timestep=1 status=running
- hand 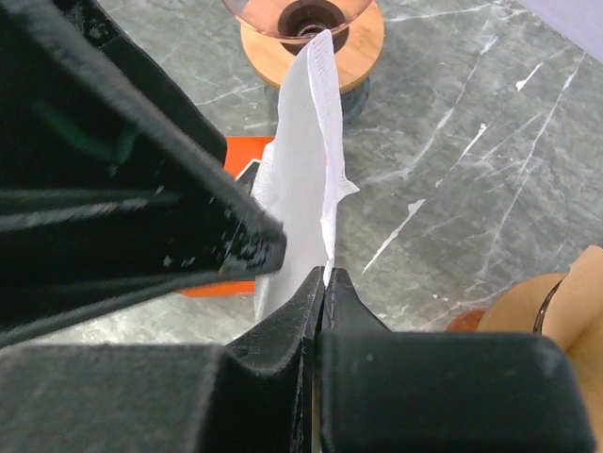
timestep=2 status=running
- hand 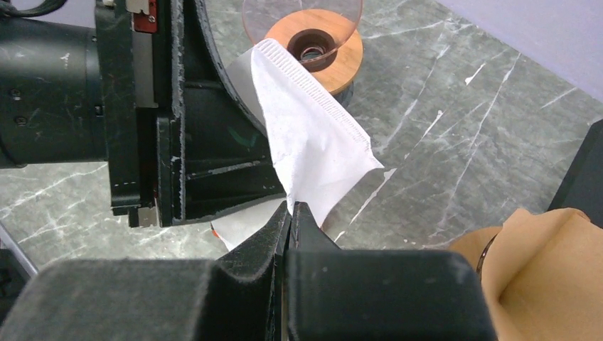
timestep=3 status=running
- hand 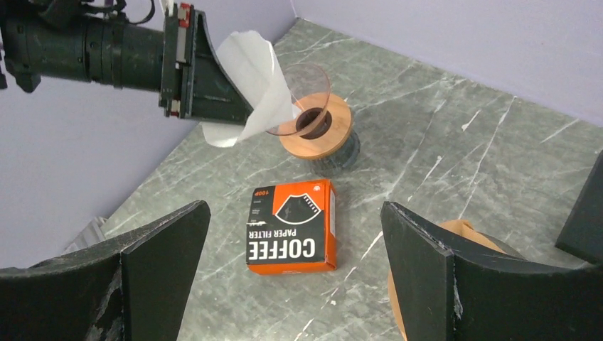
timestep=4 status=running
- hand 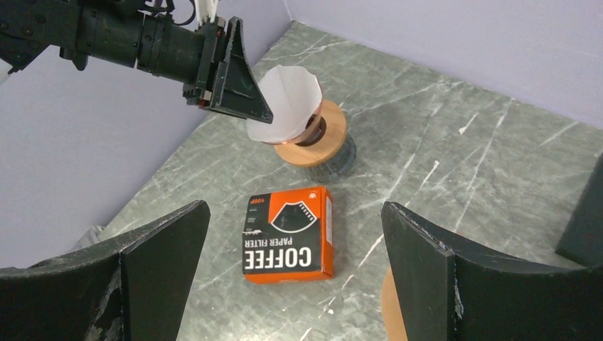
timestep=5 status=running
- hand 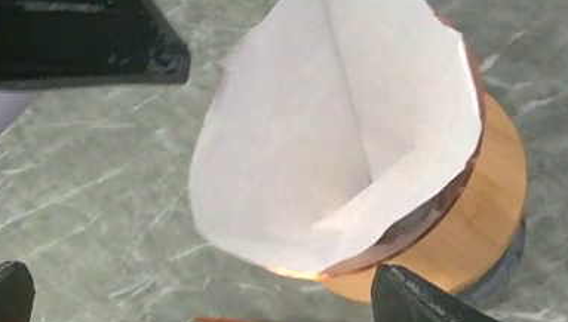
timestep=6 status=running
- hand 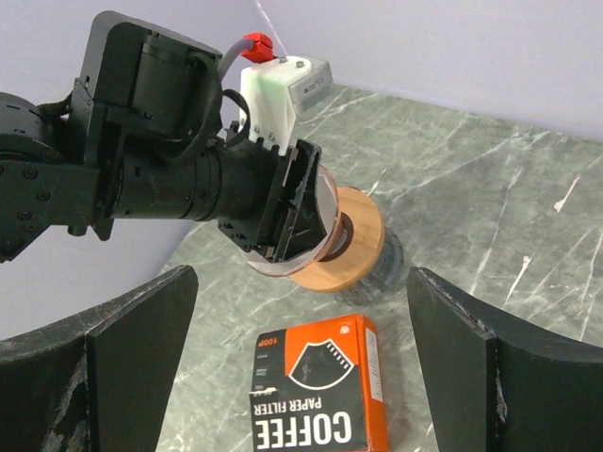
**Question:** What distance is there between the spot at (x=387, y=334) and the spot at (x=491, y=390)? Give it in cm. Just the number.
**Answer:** 40.6

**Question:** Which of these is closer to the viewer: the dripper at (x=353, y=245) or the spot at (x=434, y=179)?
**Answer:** dripper at (x=353, y=245)

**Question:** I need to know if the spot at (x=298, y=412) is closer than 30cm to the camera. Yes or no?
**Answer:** No

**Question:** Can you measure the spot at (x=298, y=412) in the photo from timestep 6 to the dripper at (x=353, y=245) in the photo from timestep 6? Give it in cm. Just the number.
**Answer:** 18.2

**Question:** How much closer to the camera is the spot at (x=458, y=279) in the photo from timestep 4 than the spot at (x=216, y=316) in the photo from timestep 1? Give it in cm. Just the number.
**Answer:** 32.4

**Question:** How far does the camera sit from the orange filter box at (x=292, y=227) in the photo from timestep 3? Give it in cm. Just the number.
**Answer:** 47.9

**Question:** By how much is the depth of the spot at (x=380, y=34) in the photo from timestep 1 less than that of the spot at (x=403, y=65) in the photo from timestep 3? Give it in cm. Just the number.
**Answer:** 28.1

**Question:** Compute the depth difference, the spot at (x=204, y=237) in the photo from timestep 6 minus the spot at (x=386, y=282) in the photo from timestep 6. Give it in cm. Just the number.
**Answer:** 23.6

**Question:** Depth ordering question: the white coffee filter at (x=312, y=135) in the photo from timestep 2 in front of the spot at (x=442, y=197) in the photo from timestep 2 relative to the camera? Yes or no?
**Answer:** Yes

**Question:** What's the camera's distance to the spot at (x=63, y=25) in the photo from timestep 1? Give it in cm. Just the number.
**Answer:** 6.9

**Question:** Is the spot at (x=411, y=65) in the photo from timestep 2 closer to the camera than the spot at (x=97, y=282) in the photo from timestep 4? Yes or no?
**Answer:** No

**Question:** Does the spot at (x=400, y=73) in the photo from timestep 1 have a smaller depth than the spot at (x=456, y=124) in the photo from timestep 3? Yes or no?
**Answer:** Yes

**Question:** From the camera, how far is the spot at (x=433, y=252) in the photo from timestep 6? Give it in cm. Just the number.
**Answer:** 48.5

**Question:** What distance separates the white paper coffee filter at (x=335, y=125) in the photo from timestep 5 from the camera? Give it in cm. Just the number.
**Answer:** 24.5

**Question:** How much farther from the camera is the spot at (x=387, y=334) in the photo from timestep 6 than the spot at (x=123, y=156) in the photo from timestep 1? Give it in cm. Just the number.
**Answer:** 38.4

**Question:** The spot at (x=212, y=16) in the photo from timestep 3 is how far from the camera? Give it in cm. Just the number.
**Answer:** 66.2

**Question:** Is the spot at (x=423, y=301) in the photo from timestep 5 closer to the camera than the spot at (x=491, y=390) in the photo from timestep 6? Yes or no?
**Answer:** No

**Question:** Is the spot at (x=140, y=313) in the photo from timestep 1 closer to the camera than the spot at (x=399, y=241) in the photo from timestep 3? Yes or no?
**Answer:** No

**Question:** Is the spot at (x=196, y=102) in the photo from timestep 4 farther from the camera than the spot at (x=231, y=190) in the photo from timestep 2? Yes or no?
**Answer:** Yes

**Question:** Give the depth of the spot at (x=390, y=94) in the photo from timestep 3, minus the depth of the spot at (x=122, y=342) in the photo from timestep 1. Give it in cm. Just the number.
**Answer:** 19.6

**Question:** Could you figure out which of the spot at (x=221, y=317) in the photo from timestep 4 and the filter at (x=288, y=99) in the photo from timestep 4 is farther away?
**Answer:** spot at (x=221, y=317) in the photo from timestep 4

